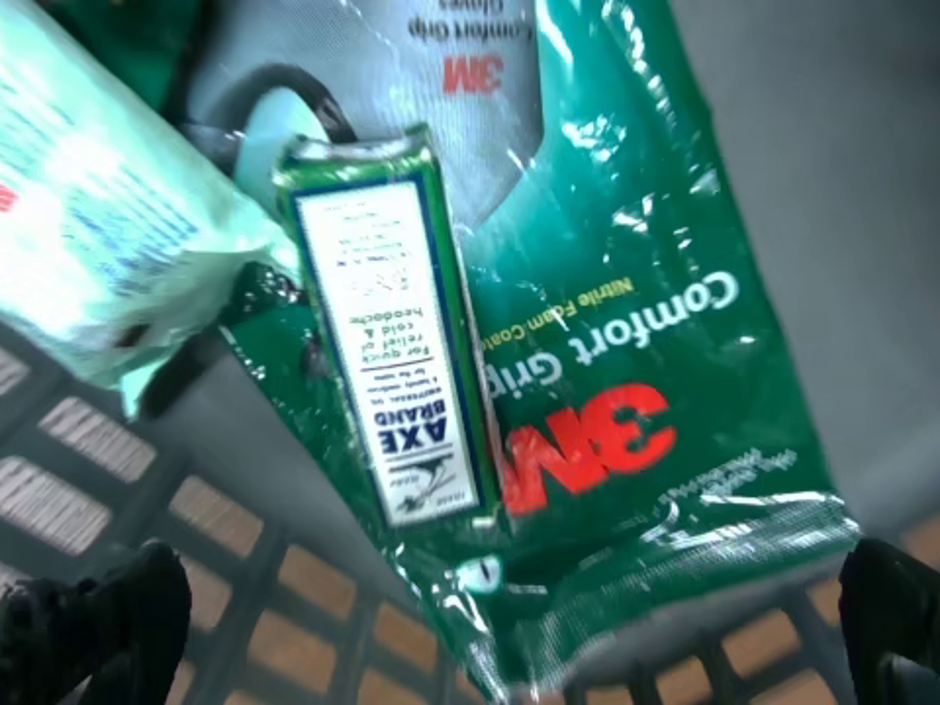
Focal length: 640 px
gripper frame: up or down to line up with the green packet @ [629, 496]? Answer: down
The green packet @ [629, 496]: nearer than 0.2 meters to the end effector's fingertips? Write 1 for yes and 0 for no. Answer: 1
